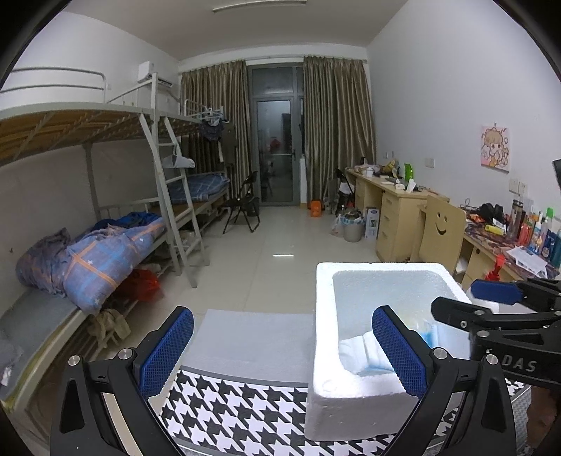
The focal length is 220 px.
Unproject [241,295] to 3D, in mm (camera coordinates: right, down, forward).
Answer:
(-313, 395, 1606)

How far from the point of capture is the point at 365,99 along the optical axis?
2797mm

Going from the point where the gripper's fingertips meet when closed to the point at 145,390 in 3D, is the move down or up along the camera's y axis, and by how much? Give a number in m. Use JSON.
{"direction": "down", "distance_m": 0.020}

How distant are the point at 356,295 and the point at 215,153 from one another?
11.851ft

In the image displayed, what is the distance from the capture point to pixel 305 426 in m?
0.169

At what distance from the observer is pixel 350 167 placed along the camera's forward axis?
3.259 meters

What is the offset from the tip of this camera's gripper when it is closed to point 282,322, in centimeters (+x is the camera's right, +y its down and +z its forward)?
(0.0, 10.9, 24.9)

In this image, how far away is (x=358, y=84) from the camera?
2.689 meters

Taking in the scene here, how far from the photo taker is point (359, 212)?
7.894ft

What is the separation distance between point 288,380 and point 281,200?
366.3cm

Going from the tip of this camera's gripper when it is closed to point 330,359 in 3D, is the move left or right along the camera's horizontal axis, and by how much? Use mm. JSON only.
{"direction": "right", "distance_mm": 34}

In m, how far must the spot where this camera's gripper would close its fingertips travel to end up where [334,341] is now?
0.060

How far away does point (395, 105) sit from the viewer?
2138 mm

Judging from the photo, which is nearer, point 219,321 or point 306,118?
point 219,321

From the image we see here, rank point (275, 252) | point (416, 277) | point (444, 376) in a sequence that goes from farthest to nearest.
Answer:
point (275, 252) → point (416, 277) → point (444, 376)

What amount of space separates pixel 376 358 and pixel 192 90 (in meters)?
4.195

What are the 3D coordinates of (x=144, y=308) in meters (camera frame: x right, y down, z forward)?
(-1.076, 0.506, 1.394)

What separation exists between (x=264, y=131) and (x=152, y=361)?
3.802 metres

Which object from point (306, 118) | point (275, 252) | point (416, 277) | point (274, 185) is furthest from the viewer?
point (274, 185)

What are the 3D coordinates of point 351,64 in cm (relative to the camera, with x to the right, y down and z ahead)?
(116.0, -301.4, 254.2)

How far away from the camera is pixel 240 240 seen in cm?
252.3

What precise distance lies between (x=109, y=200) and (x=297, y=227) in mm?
2399

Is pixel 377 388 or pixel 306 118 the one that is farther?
pixel 306 118

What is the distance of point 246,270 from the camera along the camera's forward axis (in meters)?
1.926

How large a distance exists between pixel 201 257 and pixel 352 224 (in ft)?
5.490

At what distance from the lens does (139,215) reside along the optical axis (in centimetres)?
144.7

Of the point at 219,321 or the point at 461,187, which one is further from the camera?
the point at 461,187
